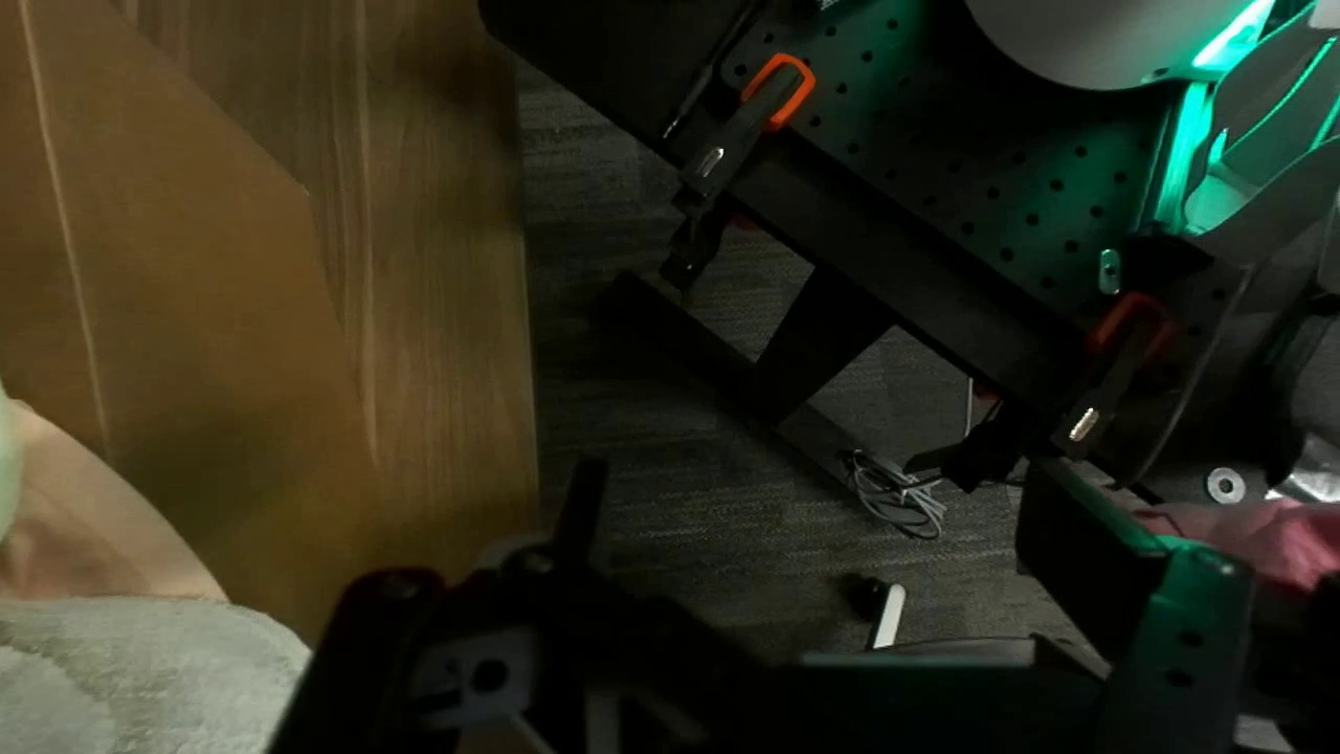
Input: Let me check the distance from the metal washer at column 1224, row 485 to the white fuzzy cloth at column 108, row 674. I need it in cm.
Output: about 48.9 cm
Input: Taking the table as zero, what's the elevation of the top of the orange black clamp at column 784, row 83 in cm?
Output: about 16.9 cm
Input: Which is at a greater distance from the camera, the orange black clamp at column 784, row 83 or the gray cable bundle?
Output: the gray cable bundle
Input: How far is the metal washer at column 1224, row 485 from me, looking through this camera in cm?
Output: about 40.3 cm
